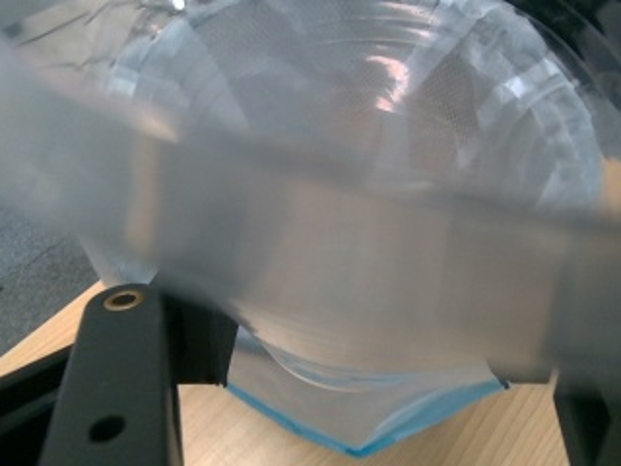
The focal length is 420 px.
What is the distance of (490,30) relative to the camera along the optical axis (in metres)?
0.225

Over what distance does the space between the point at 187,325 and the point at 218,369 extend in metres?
0.011

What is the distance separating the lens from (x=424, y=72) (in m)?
0.261

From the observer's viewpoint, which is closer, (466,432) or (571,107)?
(571,107)

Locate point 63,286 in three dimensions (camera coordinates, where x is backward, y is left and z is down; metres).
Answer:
(-1.179, 0.684, 0.148)

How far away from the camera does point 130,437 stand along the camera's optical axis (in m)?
0.048

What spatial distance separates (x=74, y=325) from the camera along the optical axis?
437 mm

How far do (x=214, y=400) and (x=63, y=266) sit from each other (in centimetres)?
103.5

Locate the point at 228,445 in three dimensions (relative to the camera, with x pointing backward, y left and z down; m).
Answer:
(-0.366, 0.071, 0.184)

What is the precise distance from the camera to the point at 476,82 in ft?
0.773

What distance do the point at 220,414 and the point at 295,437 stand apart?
0.235 feet

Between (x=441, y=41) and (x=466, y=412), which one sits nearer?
(x=441, y=41)

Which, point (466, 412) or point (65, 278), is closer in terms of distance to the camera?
point (466, 412)

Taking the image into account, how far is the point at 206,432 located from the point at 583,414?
368 millimetres

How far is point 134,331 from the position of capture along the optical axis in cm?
6.7

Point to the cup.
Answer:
(377, 195)

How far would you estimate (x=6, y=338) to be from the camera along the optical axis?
1.102 m

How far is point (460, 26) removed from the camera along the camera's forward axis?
9.32 inches
